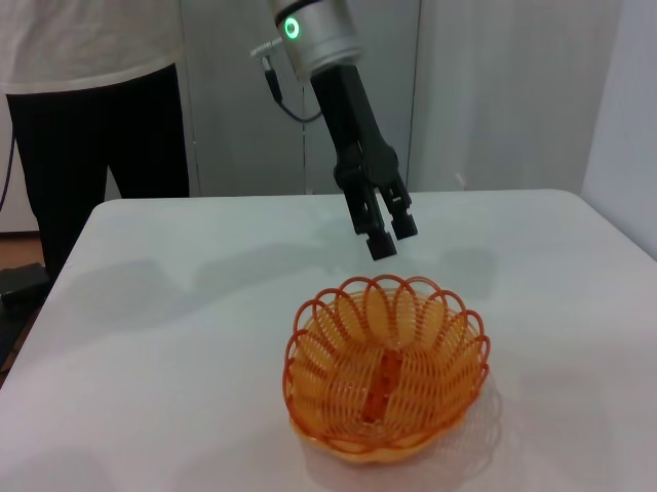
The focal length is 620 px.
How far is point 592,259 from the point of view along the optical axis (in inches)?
26.21

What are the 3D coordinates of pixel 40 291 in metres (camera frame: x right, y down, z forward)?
(-0.753, 0.112, 1.603)

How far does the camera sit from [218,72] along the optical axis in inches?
65.74

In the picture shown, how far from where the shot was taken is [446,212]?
0.748m

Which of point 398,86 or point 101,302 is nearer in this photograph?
point 101,302

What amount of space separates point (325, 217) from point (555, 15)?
50.3 cm

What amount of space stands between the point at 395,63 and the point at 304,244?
43.67 inches

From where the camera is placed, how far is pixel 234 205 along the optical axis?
733 millimetres

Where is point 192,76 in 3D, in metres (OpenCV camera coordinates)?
(-0.383, -0.460, 1.676)

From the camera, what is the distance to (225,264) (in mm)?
613

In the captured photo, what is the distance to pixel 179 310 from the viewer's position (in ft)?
1.782

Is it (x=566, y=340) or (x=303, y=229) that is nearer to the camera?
(x=566, y=340)

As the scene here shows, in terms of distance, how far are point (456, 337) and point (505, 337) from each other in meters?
0.075

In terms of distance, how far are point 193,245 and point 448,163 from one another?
3.149 feet

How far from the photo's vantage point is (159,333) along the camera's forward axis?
51.2cm

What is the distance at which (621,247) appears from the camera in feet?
2.285

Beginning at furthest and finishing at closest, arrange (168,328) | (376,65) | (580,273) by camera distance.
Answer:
(376,65) → (580,273) → (168,328)
